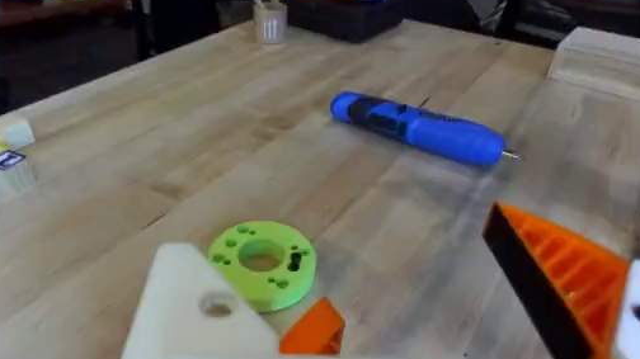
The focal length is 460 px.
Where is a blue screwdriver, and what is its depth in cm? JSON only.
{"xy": [450, 137], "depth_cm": 50.9}
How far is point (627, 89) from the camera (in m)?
0.67
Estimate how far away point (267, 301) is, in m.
0.35
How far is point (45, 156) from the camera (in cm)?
52.2
